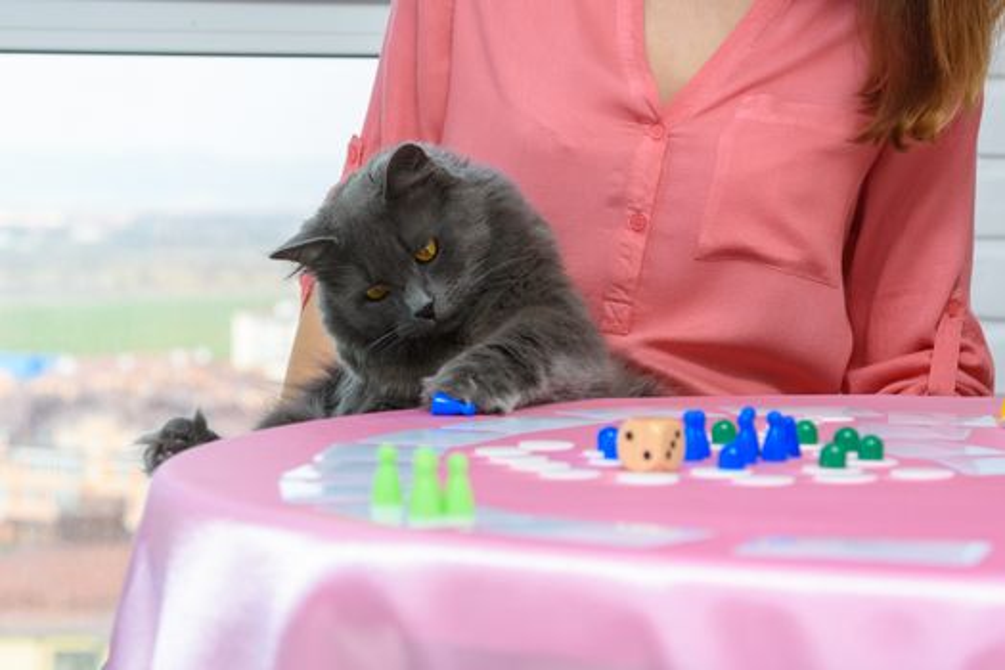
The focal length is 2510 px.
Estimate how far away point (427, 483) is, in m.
1.105
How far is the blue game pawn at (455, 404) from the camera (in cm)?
141.8
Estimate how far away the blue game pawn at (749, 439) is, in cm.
124.4
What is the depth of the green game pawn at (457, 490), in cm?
111.9
